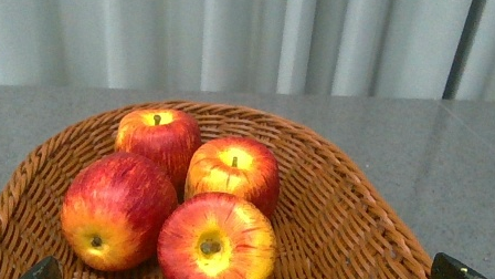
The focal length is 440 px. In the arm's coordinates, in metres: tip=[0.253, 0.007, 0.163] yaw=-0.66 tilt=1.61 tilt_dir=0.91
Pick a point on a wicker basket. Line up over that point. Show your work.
Wicker basket: at (355, 260)
Where the gripper would land: below the picture
Offset right in the picture: about 0.092 m
Offset up in the picture: about 0.133 m
Picture right, in the arm's axes = (cos(yaw), sin(yaw)) = (cos(-0.66), sin(-0.66)) = (0.790, -0.613)
Picture up, in the arm's axes = (-sin(yaw), cos(yaw)) = (0.613, 0.790)
Move = offset right * picture right + offset up * picture up = 0.092 * (0.790, -0.613) + 0.133 * (0.613, 0.790) = (0.154, 0.049) m
Target = tip + move = (0.253, 0.007) + (0.154, 0.049) = (0.407, 0.056) m
Length of the move = sqrt(0.154^2 + 0.049^2) = 0.162 m
Already lined up (within 0.02 m)? 0.162 >= 0.02, so no
